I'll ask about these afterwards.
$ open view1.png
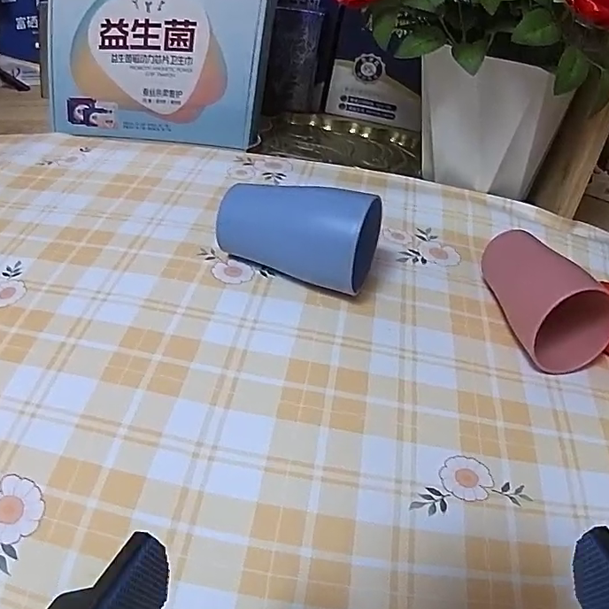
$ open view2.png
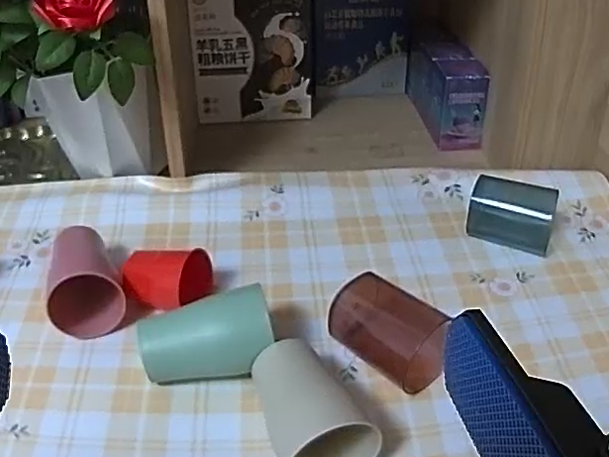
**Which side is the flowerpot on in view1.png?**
right

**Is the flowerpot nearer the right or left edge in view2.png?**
left

